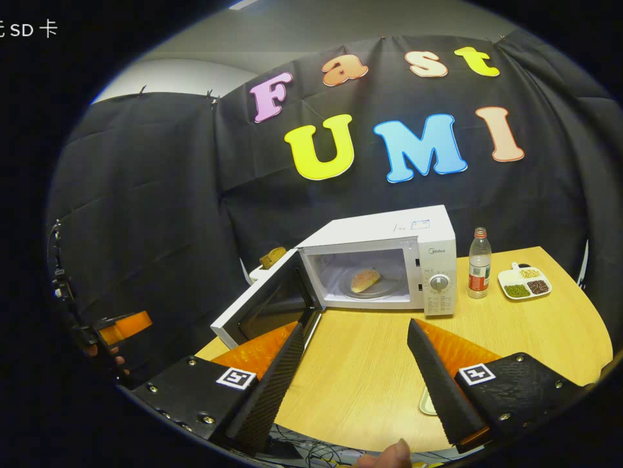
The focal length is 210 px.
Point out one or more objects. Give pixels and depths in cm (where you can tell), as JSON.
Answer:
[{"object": "microwave oven", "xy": [390, 260]}, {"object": "bread roll", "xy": [365, 280], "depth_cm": 60.2}, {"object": "glass plate", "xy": [390, 290]}, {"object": "divided dish", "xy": [524, 284], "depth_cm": 31.5}, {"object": "counter", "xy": [521, 337]}, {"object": "bottle", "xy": [478, 264], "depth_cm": 37.1}]

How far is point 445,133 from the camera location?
54.5 centimetres

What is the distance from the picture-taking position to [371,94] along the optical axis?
618mm

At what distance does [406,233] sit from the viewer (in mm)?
422

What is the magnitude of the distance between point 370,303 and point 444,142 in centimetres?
66.6

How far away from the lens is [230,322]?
292 millimetres

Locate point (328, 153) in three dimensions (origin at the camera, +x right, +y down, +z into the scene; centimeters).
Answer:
(5.6, -35.8, 76.5)

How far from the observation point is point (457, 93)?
464 mm

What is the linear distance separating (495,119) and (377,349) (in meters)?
0.951

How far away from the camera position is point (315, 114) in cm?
73.8

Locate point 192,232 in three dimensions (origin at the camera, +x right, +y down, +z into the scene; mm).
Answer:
(-701, -14, 1071)

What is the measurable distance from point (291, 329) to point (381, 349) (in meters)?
0.362

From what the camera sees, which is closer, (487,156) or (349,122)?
(487,156)

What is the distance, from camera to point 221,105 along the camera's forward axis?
0.908 metres

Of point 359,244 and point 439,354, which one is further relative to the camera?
point 359,244

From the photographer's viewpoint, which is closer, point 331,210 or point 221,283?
point 331,210

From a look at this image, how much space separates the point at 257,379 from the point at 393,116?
84.6 centimetres

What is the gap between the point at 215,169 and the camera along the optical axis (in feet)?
3.428
